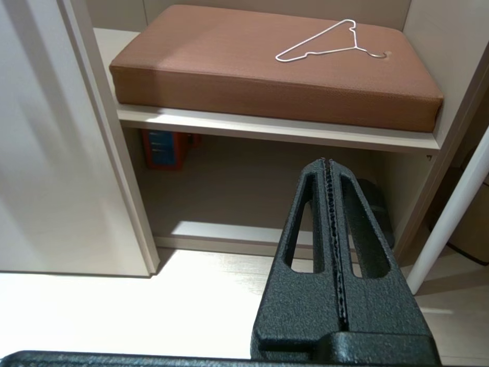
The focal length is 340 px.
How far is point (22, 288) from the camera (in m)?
0.816
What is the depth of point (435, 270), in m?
0.954
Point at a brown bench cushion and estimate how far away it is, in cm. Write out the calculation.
Location: (197, 64)
Endpoints: (122, 51), (433, 80)
Apparent size = √((433 − 122)² + (80 − 51)²) = 312 px
Physical size ≈ 65.7 cm
Distance from the camera = focal length × physical size ÷ apparent size = 340 × 65.7 ÷ 312 = 71.6 cm
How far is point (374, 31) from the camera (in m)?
0.919
